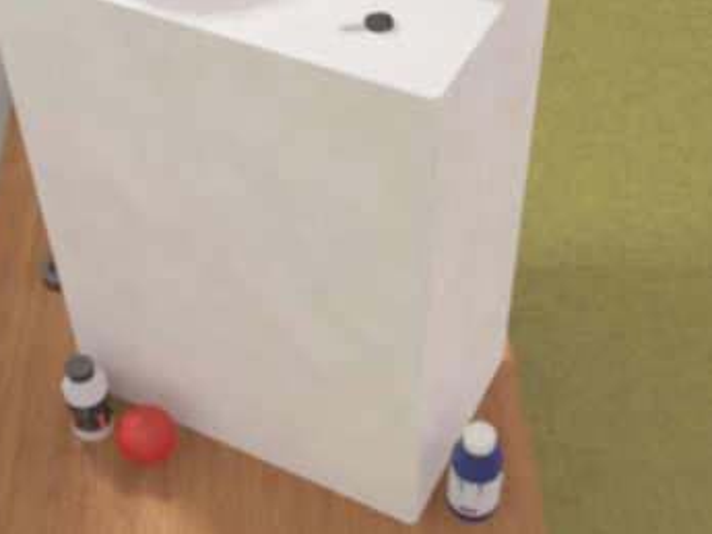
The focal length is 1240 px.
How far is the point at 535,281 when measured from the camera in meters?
2.384

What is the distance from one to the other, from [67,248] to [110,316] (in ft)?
0.309

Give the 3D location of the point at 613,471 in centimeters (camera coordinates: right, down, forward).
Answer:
(43.0, 34.0, 209.6)

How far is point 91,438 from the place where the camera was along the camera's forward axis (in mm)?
1363

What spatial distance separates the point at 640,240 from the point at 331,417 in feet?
4.518

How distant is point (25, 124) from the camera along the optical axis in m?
1.128

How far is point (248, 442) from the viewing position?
1.338m

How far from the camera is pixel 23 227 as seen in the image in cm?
159.0

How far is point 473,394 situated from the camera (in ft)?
4.448

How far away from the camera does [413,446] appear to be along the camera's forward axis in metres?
1.193

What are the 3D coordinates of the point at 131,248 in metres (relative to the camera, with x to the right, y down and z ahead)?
(-0.217, -0.018, 1.187)

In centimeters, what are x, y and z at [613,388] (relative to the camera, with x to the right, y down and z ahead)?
(45.5, 21.4, 221.2)

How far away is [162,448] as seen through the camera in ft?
4.304

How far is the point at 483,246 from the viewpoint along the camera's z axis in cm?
116.3
